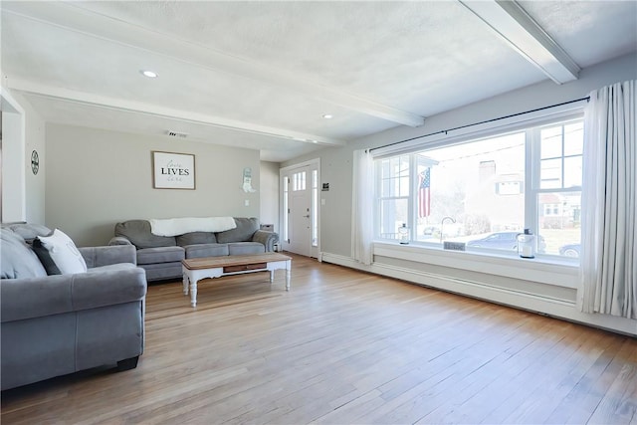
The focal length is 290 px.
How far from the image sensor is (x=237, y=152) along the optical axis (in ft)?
18.5

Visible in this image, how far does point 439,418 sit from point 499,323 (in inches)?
63.1

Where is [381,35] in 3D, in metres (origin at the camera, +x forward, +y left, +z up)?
(2.12, -0.47, 1.31)

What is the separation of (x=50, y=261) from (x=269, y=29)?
86.2 inches

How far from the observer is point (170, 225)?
15.1 ft

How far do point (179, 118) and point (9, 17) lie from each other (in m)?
1.86

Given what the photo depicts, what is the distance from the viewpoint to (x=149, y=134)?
4.73m

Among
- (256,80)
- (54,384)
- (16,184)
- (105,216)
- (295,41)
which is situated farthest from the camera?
(105,216)

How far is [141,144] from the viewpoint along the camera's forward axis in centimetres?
473

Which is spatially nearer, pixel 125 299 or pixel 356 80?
pixel 125 299

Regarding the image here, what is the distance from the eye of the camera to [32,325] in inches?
60.5

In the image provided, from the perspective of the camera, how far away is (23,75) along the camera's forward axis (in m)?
2.71

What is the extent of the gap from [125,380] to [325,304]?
74.2 inches

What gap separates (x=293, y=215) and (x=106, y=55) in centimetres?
488

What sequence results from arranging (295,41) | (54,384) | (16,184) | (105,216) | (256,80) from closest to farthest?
1. (54,384)
2. (295,41)
3. (256,80)
4. (16,184)
5. (105,216)

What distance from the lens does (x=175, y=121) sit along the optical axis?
3.99m

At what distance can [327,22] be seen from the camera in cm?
198

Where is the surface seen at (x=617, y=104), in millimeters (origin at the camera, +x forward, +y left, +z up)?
(2340, -2435, 883)

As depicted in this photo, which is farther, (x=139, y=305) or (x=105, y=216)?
(x=105, y=216)

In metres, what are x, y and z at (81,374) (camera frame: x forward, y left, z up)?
(1.78, 1.47, -1.00)

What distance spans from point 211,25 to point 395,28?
130 cm

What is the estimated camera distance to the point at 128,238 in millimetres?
4211

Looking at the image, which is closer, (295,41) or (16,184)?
(295,41)
